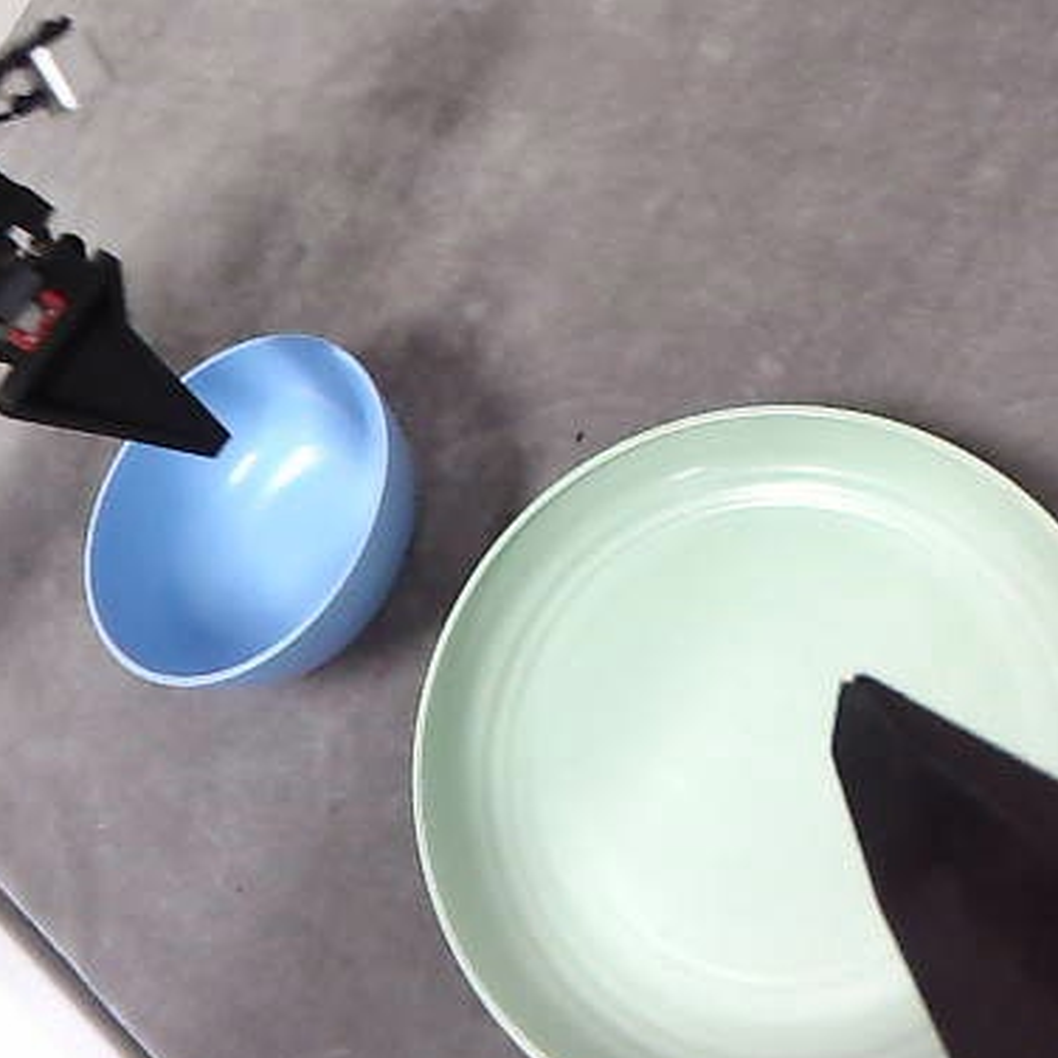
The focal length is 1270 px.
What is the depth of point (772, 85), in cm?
47.1
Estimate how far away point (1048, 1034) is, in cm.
9.0
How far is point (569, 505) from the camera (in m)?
0.405
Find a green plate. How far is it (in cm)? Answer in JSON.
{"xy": [648, 884], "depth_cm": 36.1}
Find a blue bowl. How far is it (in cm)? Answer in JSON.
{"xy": [237, 566], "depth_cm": 49.7}
